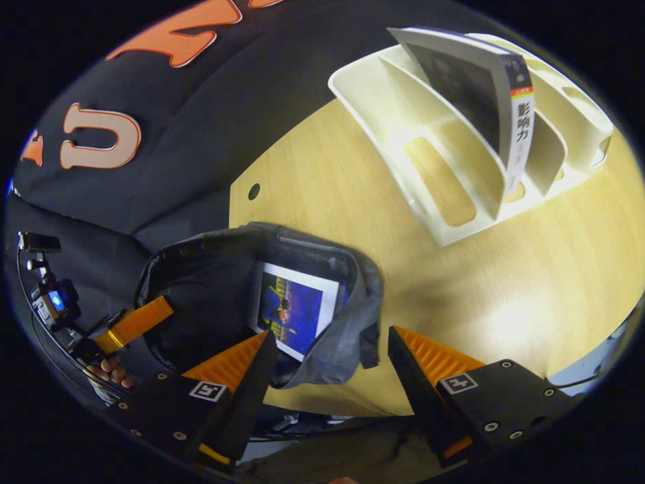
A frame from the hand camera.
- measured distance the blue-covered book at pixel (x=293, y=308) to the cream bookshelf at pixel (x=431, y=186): 30.5 centimetres
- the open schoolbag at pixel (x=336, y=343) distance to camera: 26.8 centimetres
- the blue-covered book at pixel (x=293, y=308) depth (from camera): 34.4 centimetres
